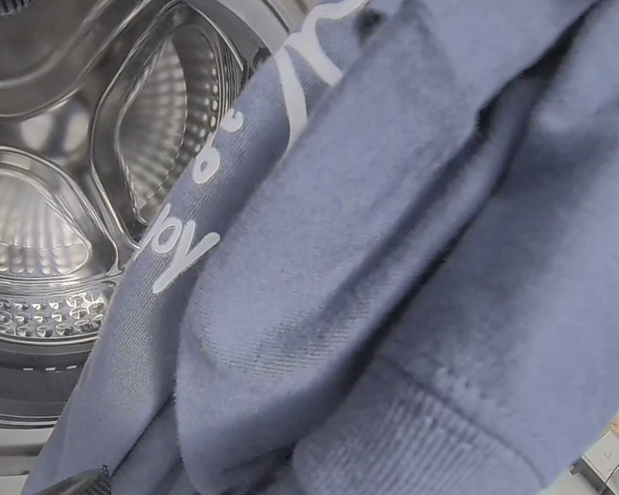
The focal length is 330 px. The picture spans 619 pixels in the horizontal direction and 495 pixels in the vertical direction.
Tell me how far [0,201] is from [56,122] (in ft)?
0.408

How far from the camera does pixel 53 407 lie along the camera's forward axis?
18.8 cm

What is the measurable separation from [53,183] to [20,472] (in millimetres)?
345

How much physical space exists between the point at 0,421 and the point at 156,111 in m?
0.407

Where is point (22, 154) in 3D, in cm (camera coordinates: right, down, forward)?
(-34.0, -12.8, 31.5)

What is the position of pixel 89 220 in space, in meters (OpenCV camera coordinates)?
(-0.314, -0.049, 0.420)

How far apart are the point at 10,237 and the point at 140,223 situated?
0.195 m

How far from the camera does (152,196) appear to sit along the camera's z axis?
1.571 feet

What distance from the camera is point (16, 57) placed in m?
0.260

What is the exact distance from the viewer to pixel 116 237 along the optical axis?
1.518ft

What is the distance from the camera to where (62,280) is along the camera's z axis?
401 mm

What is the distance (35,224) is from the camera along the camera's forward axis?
1.176ft

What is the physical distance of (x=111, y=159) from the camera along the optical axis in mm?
397

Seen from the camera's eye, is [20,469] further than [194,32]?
No

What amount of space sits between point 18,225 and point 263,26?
40.2cm

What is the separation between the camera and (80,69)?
12.37 inches

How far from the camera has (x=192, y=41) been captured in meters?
0.402

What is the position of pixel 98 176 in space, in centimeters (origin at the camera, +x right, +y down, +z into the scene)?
(-27.9, -10.6, 39.7)

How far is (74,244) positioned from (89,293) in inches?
3.03
